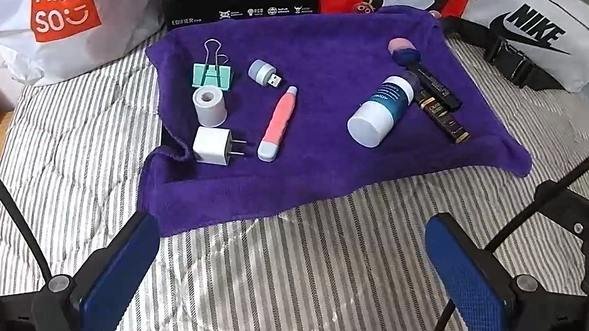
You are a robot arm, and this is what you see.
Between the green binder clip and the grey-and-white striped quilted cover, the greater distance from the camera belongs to the green binder clip.
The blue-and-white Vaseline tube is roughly thirty-five millimetres across.
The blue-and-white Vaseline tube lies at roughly two hundred eighty-two millimetres from the camera.
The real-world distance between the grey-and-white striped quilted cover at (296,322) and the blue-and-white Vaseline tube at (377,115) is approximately one hundred eighty-nine millimetres.
